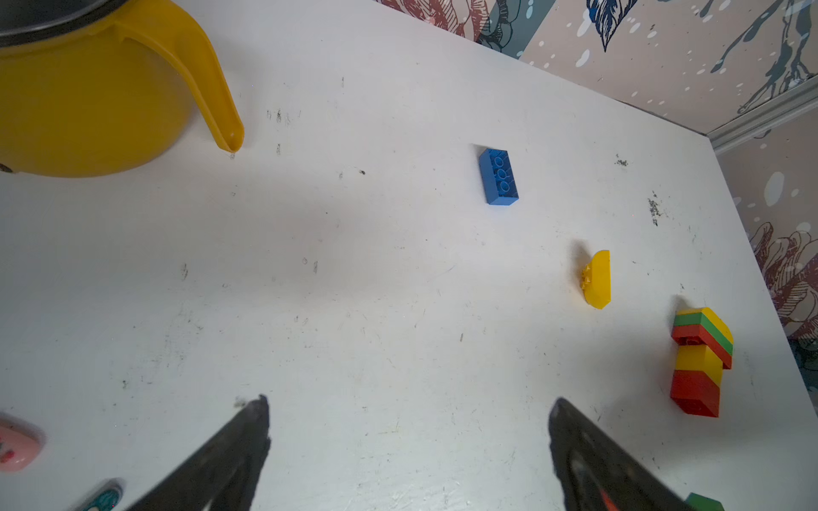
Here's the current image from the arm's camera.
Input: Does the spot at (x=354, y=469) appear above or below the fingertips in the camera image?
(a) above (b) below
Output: b
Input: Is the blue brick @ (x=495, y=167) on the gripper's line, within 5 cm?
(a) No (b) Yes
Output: a
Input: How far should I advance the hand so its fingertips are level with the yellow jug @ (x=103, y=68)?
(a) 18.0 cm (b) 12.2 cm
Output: b
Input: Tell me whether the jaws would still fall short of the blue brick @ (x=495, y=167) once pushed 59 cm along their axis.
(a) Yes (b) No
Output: b
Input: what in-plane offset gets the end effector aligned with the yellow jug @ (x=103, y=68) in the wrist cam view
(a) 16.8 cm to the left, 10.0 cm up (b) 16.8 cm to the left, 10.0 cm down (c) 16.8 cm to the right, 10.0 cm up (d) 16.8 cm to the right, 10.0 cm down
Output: a
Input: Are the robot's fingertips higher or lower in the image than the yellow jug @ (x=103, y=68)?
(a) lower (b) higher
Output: a
